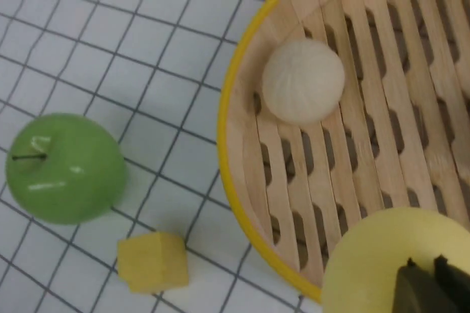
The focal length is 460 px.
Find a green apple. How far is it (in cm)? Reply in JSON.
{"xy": [65, 163], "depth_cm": 32.5}
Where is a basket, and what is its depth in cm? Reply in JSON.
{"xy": [435, 53], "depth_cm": 28.3}
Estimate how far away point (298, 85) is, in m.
0.270
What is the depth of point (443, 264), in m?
0.107
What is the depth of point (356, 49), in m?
0.311
